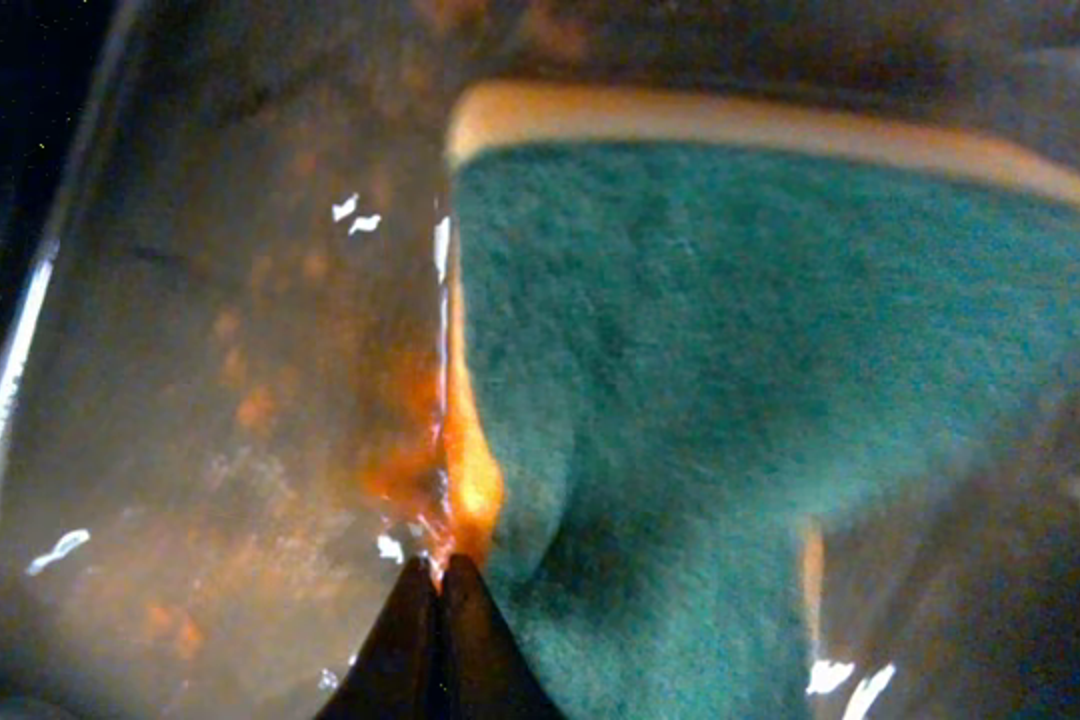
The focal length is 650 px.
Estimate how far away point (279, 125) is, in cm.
9.2
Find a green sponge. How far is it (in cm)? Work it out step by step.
Position in the image: (775, 327)
Edges: (485, 430), (1007, 430)
Apparent size = 1007 - 485 = 522 px
Actual size ≈ 7.8 cm
Distance from the camera = focal length · actual size / apparent size = 650 · 7.8 / 522 = 9.7 cm
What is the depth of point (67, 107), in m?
0.09
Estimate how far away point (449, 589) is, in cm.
8.0
